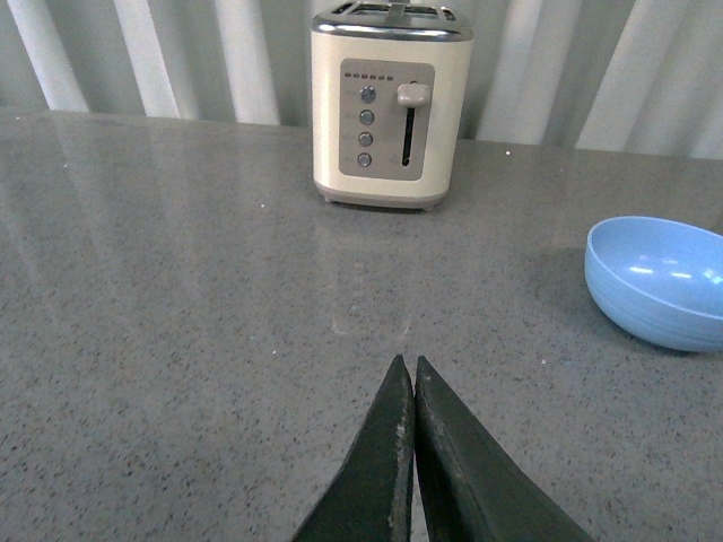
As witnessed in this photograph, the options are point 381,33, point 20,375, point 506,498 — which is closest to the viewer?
point 506,498

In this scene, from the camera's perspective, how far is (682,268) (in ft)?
1.218

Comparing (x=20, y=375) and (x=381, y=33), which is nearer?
(x=20, y=375)

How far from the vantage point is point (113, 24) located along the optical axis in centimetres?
67.6

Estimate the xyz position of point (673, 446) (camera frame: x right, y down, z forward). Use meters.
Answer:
(0.184, 0.099, 0.262)

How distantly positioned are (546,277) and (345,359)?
0.207 m

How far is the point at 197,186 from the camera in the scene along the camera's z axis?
532mm

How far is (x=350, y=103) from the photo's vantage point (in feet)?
1.367

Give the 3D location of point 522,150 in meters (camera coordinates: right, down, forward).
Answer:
(0.245, -0.193, 0.682)

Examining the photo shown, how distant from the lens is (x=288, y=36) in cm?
66.3

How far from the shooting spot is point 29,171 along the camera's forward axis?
0.556 meters

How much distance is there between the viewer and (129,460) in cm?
24.2

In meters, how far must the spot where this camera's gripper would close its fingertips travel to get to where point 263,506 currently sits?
0.165

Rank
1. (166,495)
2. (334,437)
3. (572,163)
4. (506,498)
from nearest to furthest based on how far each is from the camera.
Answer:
(506,498)
(166,495)
(334,437)
(572,163)

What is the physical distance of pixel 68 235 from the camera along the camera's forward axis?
1.417 ft

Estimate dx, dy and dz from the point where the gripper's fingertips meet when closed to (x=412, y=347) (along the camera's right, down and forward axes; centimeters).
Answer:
(2.8, 2.8, 22.1)

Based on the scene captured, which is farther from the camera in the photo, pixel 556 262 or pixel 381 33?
pixel 556 262

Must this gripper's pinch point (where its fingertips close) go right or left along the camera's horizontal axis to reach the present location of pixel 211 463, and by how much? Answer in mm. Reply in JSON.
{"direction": "left", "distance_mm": 90}

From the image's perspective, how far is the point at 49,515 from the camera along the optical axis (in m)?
0.217

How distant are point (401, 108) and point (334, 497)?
399mm

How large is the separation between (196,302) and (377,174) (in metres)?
0.216

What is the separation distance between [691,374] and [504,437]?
0.156 metres

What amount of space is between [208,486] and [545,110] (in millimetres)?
678

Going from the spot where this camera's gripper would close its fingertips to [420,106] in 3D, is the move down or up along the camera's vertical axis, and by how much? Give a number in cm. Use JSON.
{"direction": "up", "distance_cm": 17.7}

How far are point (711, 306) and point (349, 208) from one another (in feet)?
1.107

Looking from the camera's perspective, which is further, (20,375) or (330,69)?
(330,69)

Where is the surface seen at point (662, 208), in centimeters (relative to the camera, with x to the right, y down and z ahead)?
(36.0, -8.3, 53.3)
